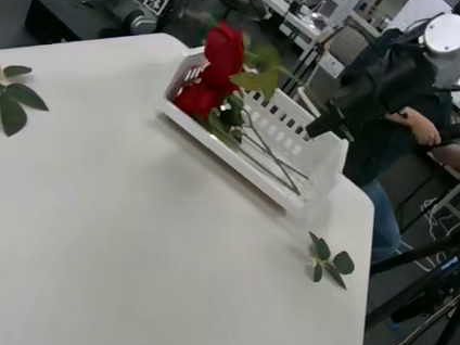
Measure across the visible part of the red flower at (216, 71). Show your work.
Actual size ≈ 16.6 cm
Endpoints: (194, 115), (237, 31)
Size in pixels = √((237 − 194)² + (115 − 31)²) = 94 px
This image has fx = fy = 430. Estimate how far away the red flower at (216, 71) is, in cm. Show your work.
Distance = focal length × actual size / size in pixels = 430 × 16.6 / 94 = 75.9 cm
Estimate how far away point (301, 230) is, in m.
0.81
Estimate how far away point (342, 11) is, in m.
5.36
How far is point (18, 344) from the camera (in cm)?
36.8
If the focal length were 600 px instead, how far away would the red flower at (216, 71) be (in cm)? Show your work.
Distance = focal length × actual size / size in pixels = 600 × 16.6 / 94 = 106.0 cm
